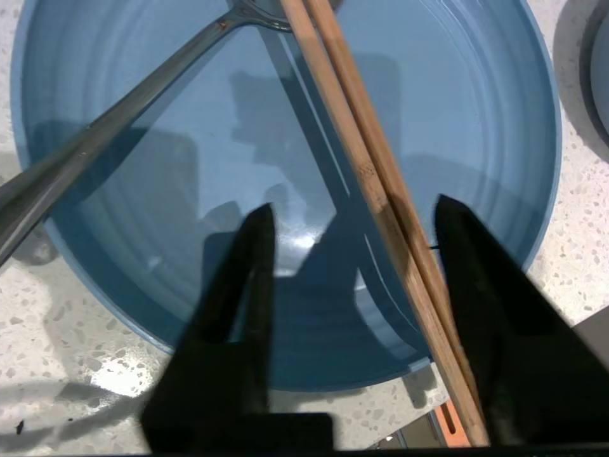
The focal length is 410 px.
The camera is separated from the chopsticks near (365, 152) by 14.1 centimeters.
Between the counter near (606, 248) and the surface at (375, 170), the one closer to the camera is the surface at (375, 170).
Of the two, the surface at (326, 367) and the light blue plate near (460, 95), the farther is the light blue plate near (460, 95).
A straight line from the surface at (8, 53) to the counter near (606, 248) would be 28.7 centimeters long.
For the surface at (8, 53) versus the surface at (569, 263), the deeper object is the surface at (569, 263).
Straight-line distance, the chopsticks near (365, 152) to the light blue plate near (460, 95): 7.4 centimeters.
